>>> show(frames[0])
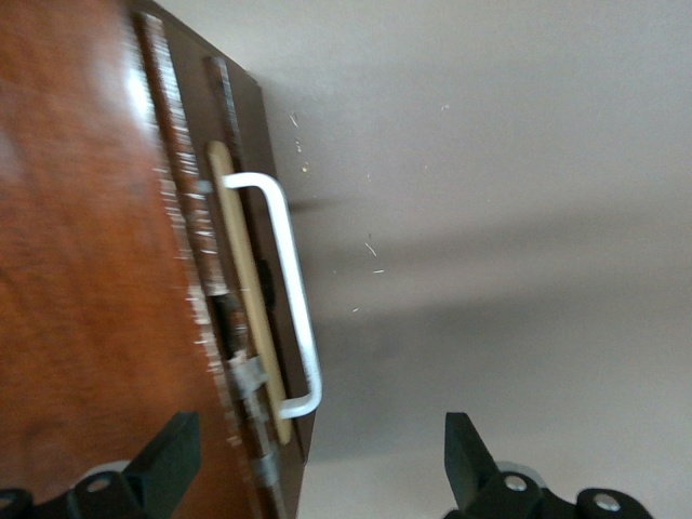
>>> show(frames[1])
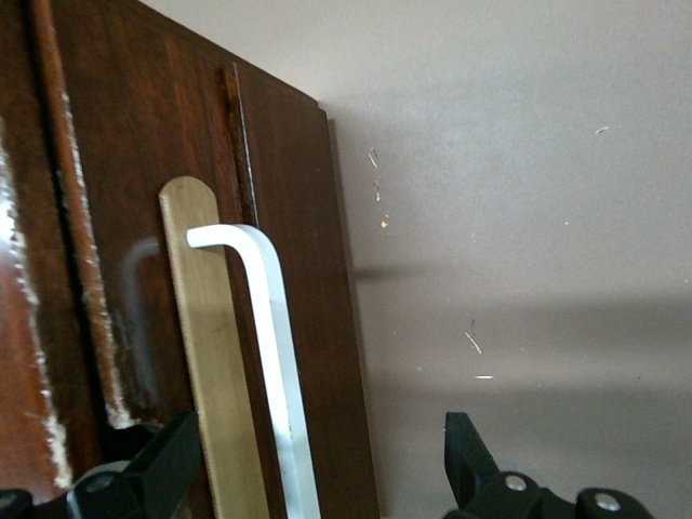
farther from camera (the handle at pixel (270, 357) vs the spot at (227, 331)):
spot at (227, 331)
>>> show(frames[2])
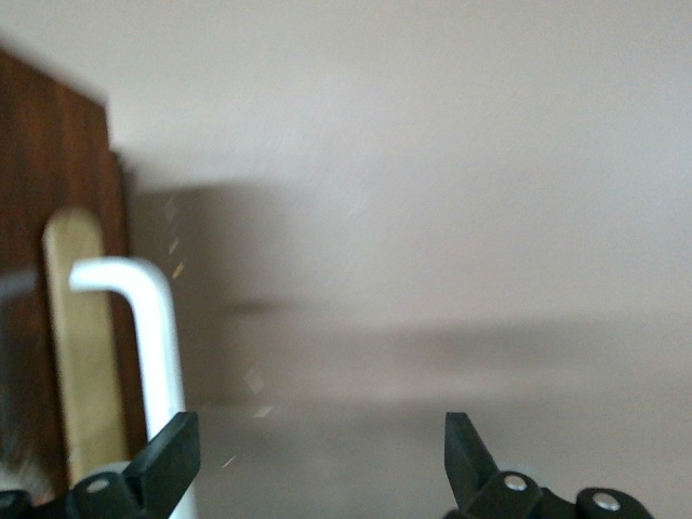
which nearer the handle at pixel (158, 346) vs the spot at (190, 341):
handle at pixel (158, 346)
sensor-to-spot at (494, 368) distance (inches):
11.9
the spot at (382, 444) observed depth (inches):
12.3
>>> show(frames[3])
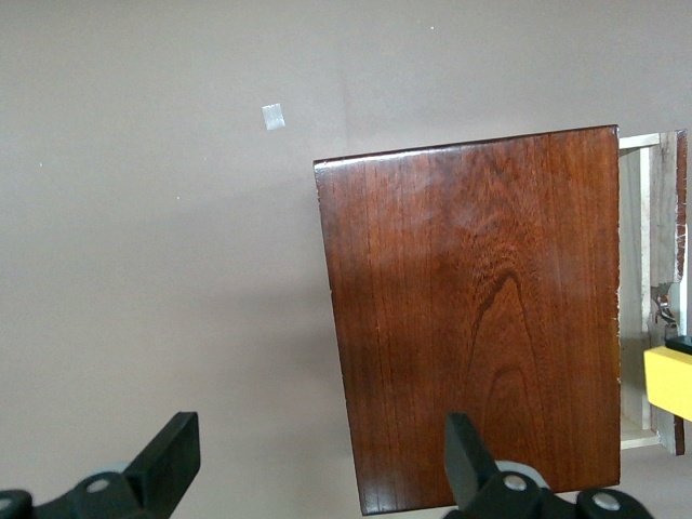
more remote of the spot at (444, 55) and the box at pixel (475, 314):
spot at (444, 55)
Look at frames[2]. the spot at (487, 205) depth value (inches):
11.8
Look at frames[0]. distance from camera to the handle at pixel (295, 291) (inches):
10.4
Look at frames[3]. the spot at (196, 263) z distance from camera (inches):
22.4
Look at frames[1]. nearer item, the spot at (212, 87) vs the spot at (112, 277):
spot at (112, 277)
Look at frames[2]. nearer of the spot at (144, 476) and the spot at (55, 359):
spot at (144, 476)
